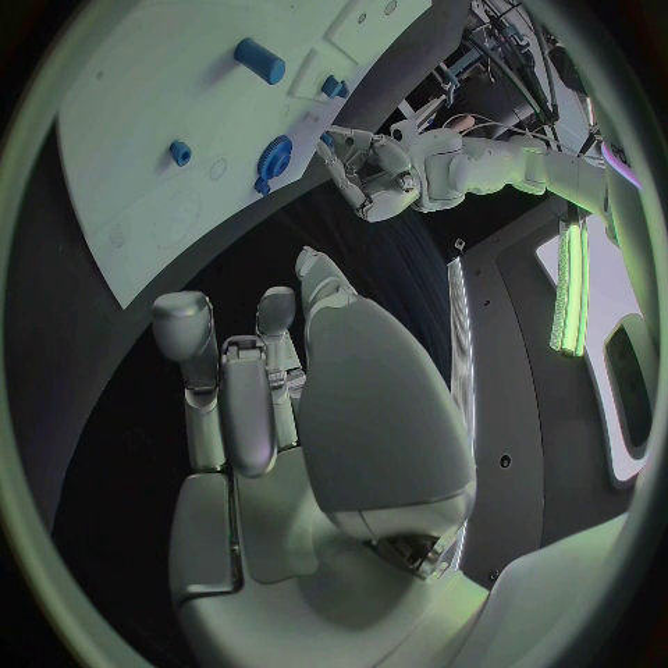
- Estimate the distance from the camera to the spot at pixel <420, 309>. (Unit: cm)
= 162
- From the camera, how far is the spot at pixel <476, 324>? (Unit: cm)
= 188
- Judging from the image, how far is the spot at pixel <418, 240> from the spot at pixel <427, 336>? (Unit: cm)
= 104
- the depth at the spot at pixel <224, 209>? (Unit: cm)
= 23
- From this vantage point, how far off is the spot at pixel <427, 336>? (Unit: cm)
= 162
